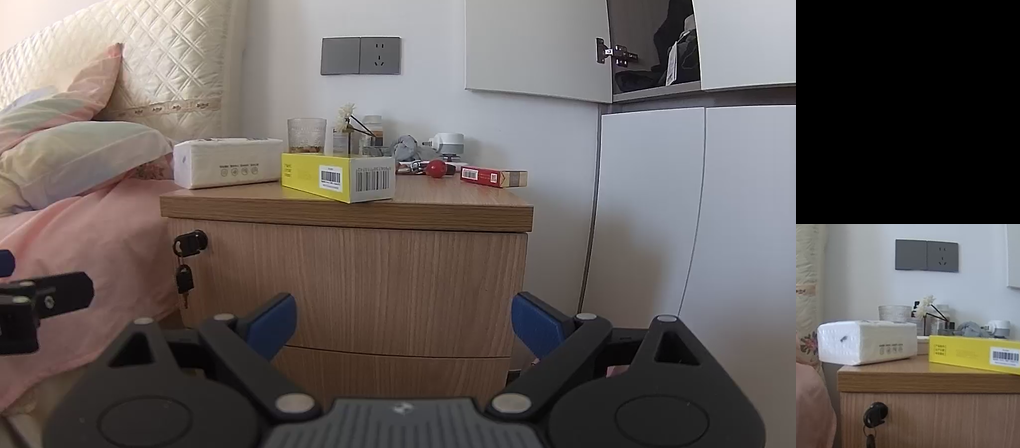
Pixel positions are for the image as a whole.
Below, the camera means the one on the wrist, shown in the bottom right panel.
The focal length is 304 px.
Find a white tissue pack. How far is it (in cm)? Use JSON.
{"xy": [868, 342], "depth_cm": 39.6}
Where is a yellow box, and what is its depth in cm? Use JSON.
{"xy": [981, 354], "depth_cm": 38.3}
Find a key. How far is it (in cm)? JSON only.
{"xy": [872, 437], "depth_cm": 34.8}
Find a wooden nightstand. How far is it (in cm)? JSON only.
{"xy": [974, 437], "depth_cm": 37.9}
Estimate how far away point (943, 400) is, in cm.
36.8
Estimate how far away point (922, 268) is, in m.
0.762
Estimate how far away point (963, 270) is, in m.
0.770
